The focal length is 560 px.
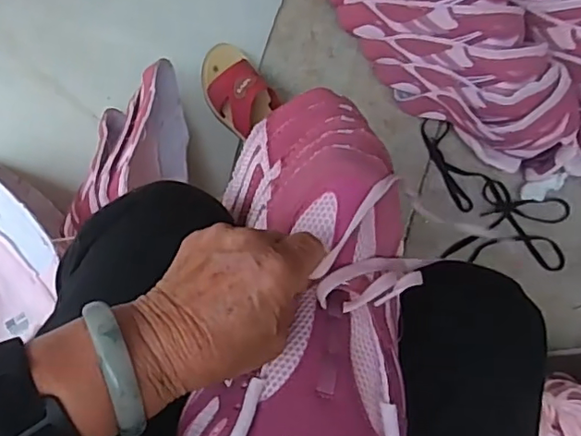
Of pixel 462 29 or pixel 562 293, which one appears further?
pixel 562 293

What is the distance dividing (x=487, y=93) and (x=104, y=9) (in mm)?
548

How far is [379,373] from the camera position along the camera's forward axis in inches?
12.60

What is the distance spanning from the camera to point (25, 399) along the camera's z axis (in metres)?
0.23

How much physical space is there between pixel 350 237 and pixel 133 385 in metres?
0.15

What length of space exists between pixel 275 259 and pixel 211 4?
68.3 cm

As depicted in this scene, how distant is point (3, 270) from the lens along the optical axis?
0.56 meters

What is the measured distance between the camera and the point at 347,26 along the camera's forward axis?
0.83 metres

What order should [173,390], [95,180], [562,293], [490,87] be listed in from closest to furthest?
[173,390], [95,180], [490,87], [562,293]

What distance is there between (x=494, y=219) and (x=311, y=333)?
2.025ft

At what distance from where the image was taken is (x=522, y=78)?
737mm

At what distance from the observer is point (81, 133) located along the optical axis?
0.82 metres

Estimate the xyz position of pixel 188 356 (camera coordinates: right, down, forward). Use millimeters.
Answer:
(-48, 64, 257)

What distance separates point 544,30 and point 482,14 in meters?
0.12

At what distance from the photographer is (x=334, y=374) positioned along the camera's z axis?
30.3 centimetres

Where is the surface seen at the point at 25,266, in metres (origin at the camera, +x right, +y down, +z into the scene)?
(-0.279, 0.051, 0.562)

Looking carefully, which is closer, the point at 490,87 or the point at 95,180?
the point at 95,180

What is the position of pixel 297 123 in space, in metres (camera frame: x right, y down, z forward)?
(0.003, -0.070, 0.423)

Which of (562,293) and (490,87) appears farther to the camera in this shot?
(562,293)

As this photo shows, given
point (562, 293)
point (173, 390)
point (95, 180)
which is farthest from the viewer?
point (562, 293)

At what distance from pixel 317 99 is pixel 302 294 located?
0.575ft

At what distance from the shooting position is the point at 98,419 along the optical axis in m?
0.24

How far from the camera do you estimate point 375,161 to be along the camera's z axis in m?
0.37
